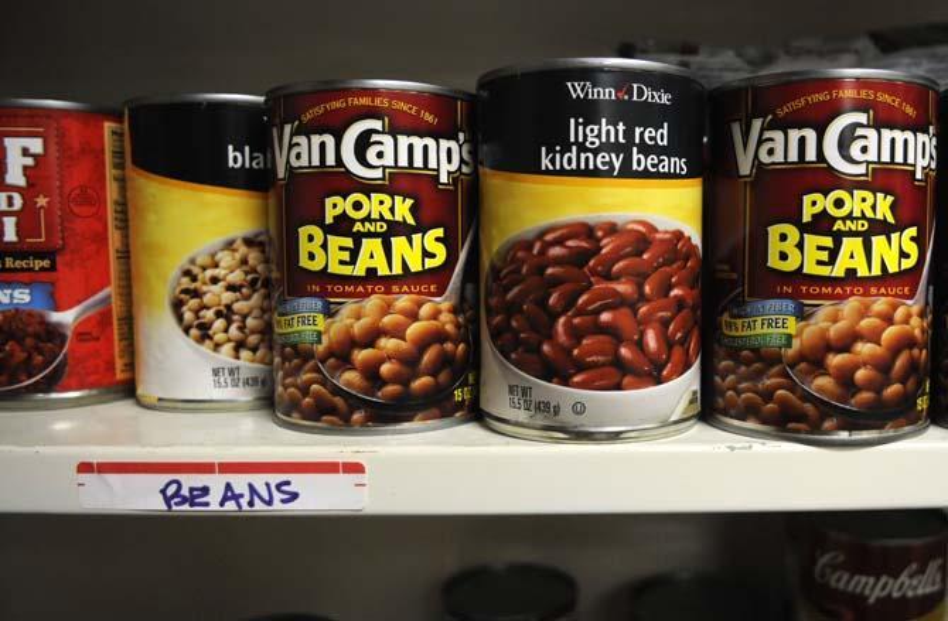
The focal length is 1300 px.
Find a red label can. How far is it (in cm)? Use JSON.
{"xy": [824, 253], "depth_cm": 39.1}
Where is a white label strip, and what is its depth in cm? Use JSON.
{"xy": [224, 484], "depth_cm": 39.0}
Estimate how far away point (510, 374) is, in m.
0.405
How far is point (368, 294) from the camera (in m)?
0.405
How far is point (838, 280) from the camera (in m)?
0.391
